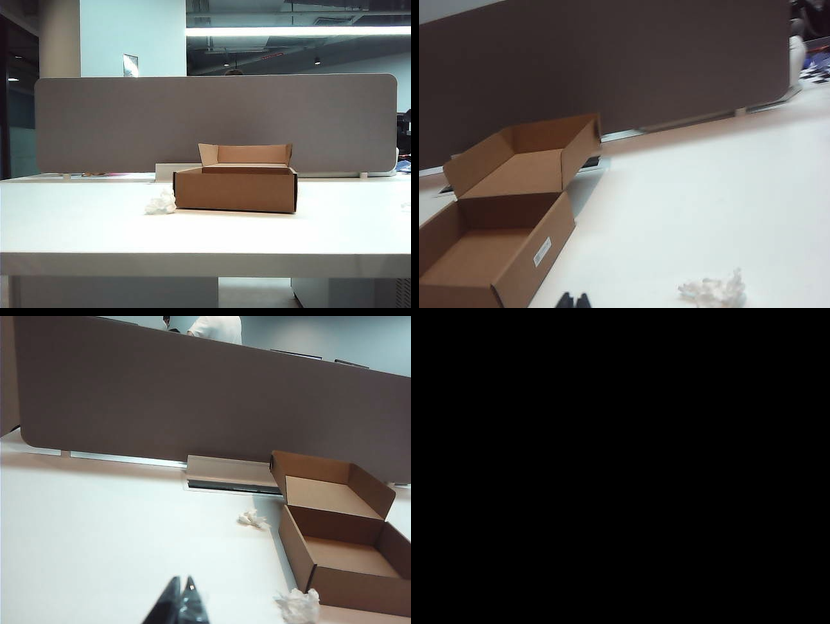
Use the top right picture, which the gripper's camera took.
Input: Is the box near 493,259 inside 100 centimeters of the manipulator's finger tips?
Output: Yes.
